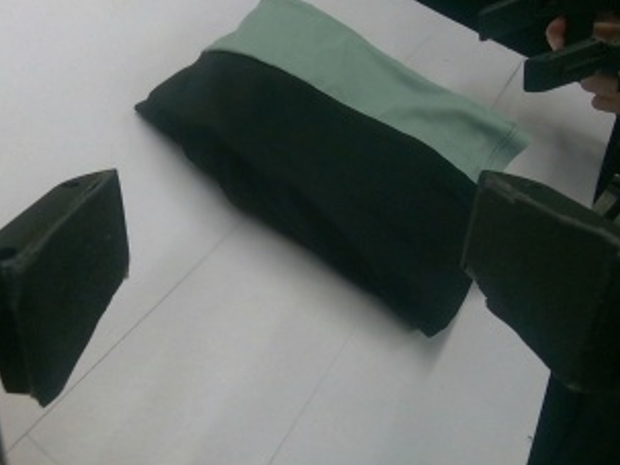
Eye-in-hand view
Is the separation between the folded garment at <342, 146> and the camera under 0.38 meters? Yes.
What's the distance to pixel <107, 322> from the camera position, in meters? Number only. 0.210
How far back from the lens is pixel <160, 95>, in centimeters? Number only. 28.2
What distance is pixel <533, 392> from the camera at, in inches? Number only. 10.4
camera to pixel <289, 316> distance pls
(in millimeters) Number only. 245
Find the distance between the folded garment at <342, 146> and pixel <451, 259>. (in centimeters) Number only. 8.8
